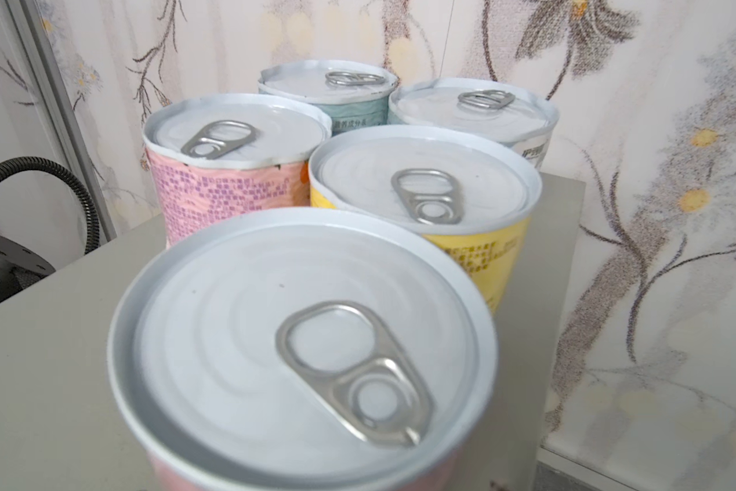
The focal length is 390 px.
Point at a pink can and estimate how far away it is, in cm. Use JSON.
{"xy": [228, 147], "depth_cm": 14.6}
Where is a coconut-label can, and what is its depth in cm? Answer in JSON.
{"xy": [499, 111], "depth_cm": 18.1}
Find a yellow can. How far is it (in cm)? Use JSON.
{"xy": [441, 181], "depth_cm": 12.9}
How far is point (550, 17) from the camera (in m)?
0.320
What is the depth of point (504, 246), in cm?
11.4
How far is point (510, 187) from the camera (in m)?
0.125
